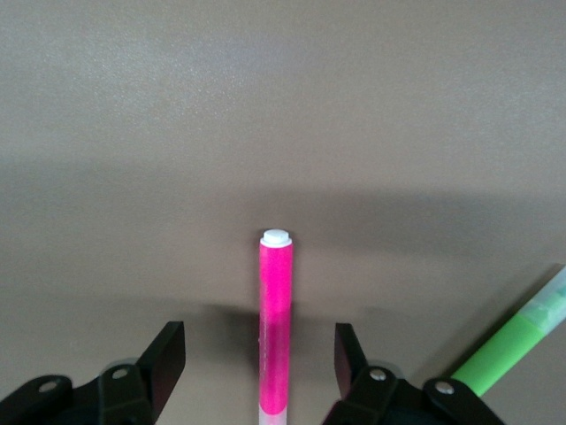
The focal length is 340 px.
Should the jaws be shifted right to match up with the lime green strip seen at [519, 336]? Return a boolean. true
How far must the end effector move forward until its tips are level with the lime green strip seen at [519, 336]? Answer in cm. The approach depth from the fingertips to the lime green strip seen at [519, 336] is about 0.6 cm.
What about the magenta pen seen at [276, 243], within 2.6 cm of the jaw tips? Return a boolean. false
